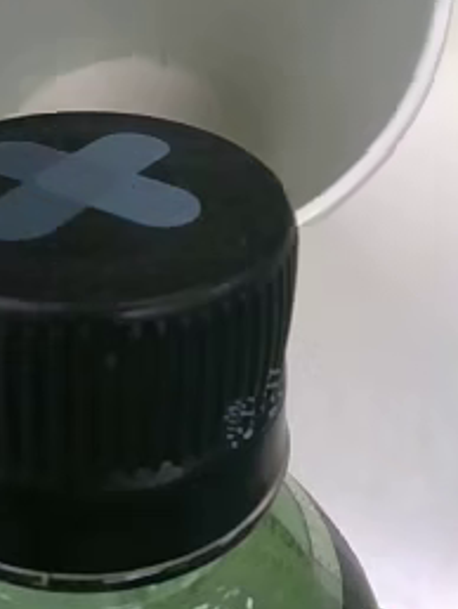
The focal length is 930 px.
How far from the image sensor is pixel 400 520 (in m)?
0.488

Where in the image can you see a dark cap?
[86,256]

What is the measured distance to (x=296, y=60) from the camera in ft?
1.407

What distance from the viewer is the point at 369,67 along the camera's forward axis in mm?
345

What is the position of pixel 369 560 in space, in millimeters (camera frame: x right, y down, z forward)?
(69, 129, 482)

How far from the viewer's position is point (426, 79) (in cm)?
28.8

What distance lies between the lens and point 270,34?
17.33 inches

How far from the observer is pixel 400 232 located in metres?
0.521

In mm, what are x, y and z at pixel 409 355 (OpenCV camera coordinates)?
(93, 27, 507)

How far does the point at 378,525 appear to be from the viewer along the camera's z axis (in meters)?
0.486

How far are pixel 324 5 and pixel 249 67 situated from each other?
3.75 inches

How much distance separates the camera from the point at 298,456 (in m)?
0.490
